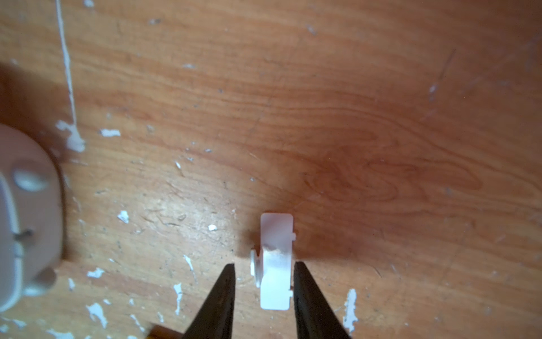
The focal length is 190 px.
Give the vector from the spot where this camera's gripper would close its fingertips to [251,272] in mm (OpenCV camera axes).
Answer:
(-9, 8, 16)

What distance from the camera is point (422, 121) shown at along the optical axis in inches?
3.47

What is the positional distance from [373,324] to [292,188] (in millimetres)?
95

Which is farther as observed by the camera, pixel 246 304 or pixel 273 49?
pixel 246 304

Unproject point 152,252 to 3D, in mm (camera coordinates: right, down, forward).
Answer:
(-67, 48, 112)

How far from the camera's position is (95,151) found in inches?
3.96

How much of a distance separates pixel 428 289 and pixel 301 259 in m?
0.074

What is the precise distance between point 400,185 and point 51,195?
0.183m

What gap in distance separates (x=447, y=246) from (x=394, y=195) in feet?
0.134

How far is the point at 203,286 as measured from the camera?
116mm

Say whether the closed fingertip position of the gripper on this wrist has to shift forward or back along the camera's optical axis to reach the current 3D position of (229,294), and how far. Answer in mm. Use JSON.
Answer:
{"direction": "back", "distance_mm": 19}

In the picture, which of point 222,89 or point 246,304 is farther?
point 246,304

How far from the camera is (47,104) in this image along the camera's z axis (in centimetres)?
9.6

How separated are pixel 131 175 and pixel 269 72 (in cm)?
8.8

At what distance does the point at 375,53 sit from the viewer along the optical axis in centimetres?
8.3

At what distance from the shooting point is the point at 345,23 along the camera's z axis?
81 millimetres

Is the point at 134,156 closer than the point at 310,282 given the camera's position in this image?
No

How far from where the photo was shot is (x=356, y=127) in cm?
9.0

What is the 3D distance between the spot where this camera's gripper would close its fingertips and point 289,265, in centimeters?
1.8

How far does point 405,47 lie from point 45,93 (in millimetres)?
173

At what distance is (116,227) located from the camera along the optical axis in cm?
11.0

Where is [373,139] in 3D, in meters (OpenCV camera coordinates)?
(0.052, -0.012, 0.091)

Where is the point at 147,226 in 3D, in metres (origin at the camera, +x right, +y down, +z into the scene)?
(-0.068, 0.033, 0.109)

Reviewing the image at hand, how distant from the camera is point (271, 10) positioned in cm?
8.2

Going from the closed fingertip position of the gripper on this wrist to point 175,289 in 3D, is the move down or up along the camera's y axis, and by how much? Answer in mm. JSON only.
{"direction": "down", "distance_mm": 21}
